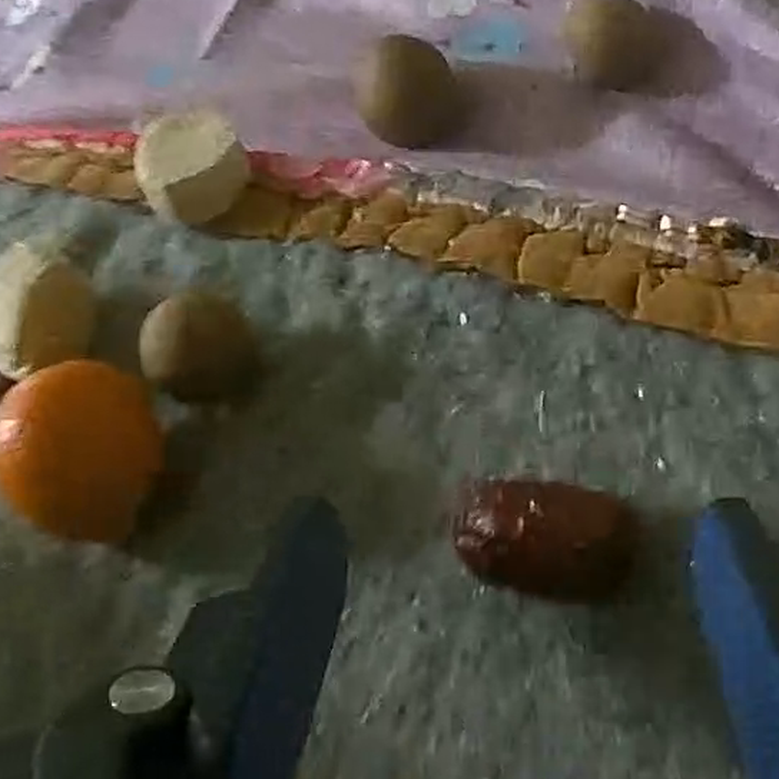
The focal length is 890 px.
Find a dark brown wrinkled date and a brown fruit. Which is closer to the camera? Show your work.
Dark brown wrinkled date: at (530, 536), depth ≈ 12.6 cm
Brown fruit: at (195, 350), depth ≈ 15.8 cm
Depths: 12.6 < 15.8
Closer: dark brown wrinkled date
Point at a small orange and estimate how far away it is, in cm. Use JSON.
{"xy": [76, 433], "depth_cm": 13.8}
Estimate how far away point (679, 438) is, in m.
0.145
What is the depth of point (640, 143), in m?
0.194
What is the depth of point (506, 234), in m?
0.174
